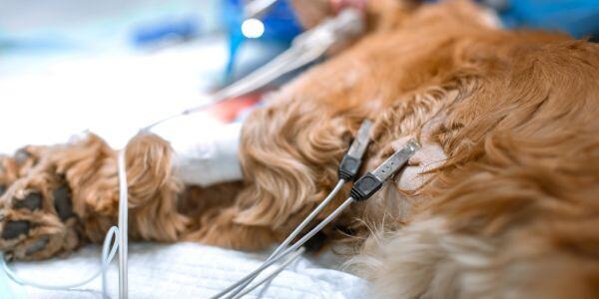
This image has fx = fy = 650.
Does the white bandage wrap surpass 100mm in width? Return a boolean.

false

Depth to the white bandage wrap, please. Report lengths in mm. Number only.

532

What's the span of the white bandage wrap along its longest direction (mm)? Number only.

80

